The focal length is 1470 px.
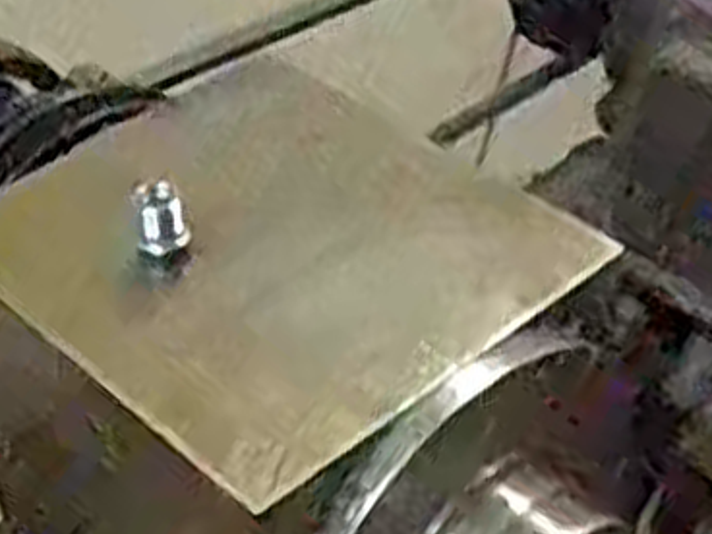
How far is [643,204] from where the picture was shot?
666 millimetres

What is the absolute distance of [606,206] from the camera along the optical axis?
67.3 centimetres

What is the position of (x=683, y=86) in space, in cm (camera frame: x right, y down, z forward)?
(14.0, -7.8, 65.0)

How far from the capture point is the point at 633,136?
2.228 feet

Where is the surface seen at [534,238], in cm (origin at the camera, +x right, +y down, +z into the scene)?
(5.7, -0.9, 47.9)

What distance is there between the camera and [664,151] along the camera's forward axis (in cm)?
66.5

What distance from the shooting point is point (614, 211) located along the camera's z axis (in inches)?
26.38

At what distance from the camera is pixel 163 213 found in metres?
0.45

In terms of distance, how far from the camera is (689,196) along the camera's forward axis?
65.8 cm

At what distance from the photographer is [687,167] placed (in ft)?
2.15

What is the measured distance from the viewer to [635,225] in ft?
2.20
